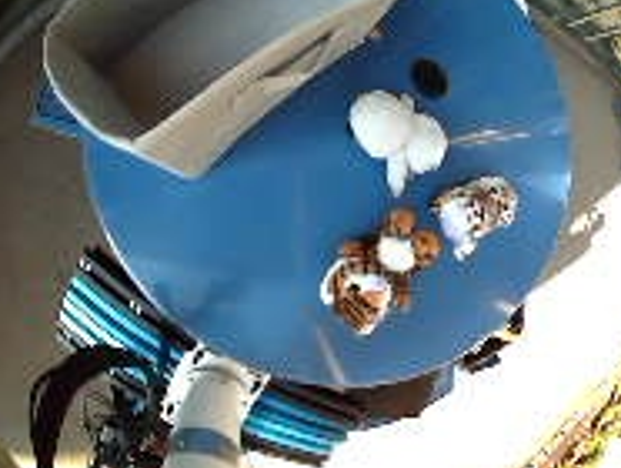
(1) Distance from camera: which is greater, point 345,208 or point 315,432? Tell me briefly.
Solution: Point 315,432, it's more distant.
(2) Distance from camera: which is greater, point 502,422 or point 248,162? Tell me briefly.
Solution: Point 502,422, it's more distant.
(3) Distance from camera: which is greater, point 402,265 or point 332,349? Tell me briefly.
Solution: Point 332,349, it's more distant.
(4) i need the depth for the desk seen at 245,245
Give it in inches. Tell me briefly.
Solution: The desk seen at 245,245 sits about 13 inches away.
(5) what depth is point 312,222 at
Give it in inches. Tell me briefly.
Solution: Somewhere near 14 inches.
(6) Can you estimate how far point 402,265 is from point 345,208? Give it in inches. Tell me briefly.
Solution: Approximately 4 inches.
